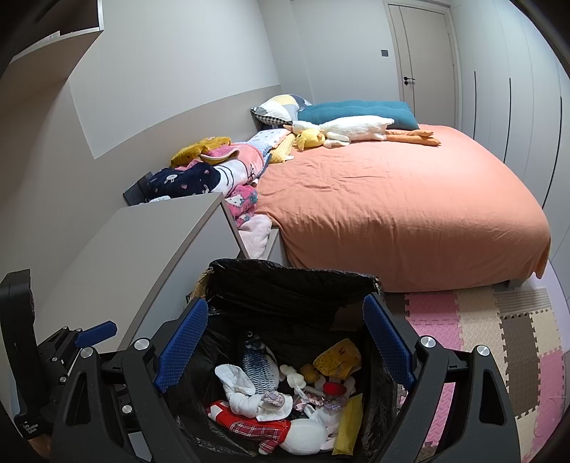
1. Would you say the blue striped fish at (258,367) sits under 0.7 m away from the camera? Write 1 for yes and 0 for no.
1
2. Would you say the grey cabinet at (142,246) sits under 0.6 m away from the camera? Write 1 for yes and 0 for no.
1
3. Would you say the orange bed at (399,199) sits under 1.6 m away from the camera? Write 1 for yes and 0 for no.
1
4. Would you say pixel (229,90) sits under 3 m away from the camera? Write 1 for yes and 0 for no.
1
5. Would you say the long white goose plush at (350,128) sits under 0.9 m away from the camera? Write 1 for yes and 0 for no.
0
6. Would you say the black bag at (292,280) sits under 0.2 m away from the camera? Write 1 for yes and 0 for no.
0
